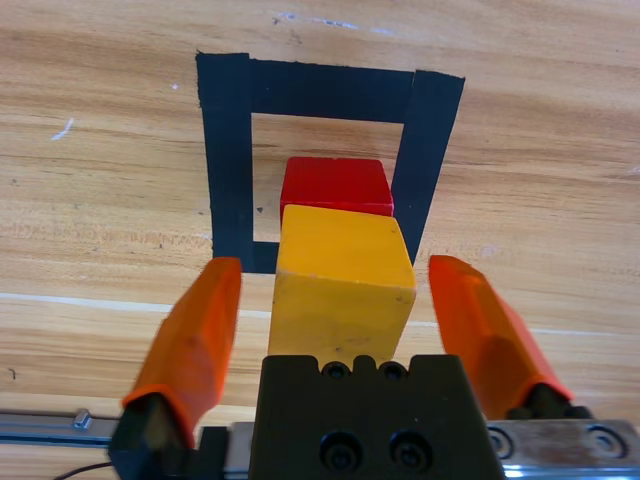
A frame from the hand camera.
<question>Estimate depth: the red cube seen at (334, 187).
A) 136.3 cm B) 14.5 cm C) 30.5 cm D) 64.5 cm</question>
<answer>B) 14.5 cm</answer>
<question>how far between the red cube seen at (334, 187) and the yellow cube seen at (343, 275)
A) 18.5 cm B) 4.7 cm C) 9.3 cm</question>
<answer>B) 4.7 cm</answer>
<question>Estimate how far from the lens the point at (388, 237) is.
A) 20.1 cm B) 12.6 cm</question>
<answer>B) 12.6 cm</answer>
